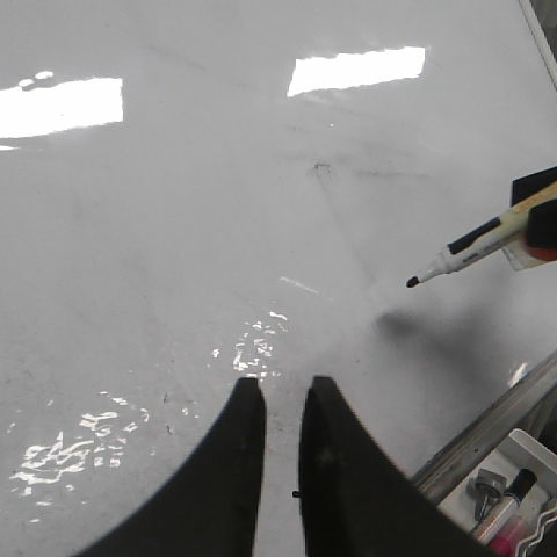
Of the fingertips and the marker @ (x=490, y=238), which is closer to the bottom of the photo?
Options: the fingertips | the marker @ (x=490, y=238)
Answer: the fingertips
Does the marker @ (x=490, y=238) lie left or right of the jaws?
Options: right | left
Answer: right
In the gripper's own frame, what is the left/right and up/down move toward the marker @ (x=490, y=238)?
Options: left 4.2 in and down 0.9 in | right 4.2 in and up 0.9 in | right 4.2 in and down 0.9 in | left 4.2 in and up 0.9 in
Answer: right 4.2 in and down 0.9 in
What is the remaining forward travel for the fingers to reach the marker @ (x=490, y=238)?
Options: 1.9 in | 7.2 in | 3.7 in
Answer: 7.2 in
